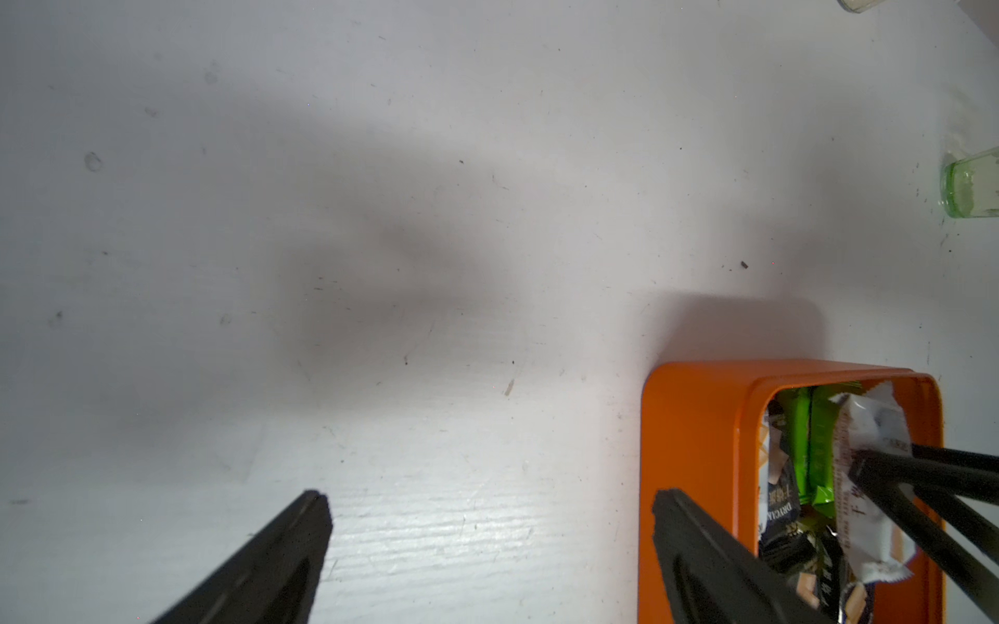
Is the sign of range_to(the green packet at (796, 399)) minus range_to(the white packet at (879, 549)) positive or negative?
(A) positive
(B) negative
Answer:
(A)
If the white packet at (879, 549) is ranked as more distant from the camera than the green packet at (796, 399), is that ranking wrong or correct?
(A) wrong
(B) correct
Answer:
(A)
